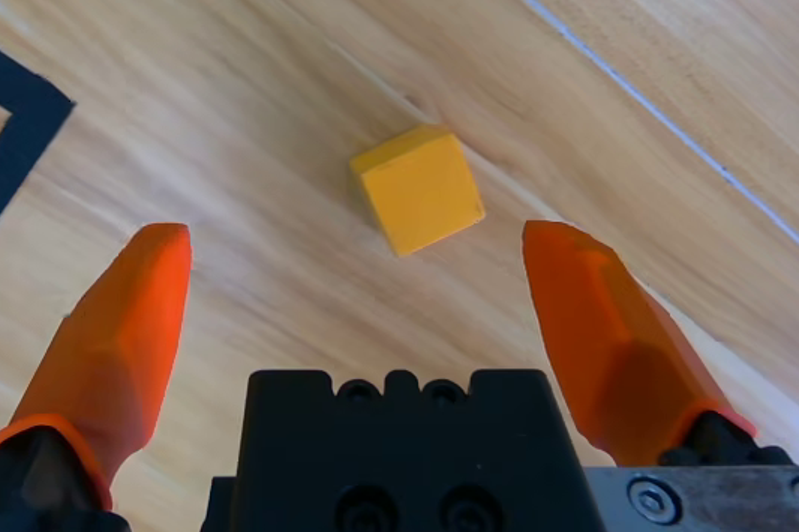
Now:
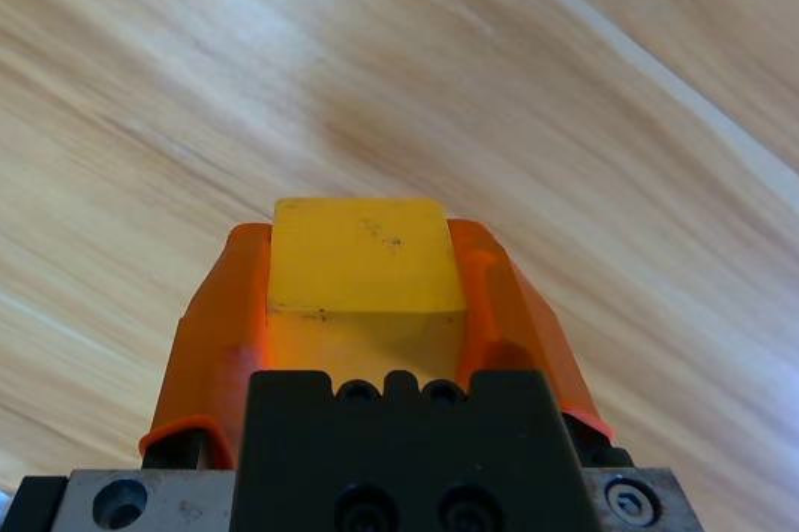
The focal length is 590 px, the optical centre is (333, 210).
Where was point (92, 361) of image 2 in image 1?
[130, 480]
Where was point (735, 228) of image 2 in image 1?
hidden
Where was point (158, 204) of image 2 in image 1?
[213, 334]
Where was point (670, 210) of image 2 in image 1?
hidden
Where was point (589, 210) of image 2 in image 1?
[538, 333]
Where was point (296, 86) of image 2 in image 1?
[331, 243]
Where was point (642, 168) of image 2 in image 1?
hidden
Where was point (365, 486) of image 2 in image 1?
on the gripper
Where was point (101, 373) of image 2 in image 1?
[136, 491]
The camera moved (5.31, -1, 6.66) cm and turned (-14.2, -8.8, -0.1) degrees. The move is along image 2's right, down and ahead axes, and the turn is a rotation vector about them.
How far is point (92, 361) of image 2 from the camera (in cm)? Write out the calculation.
Same point in image 1: (130, 480)
Lens distortion: small
Corrected for the turn = (130, 480) rotated by (14.2, 8.8, 0.1) degrees = (238, 311)
Disparity in x = 238 - 92 = 146 px
Pixels from centre = 238 - 333 = -95 px
Depth = (focal length · move right - pixels from centre · move ahead) / disparity = (590 · 5.31 - (-95) · 6.66) / 146 = (3132.9 - (-632.7)) / 146 = 3765.6 / 146 = 25.8 cm
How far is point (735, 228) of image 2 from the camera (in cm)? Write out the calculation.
Same point in image 1: hidden, so can't triangulate
Depth ≈ 21.3 cm
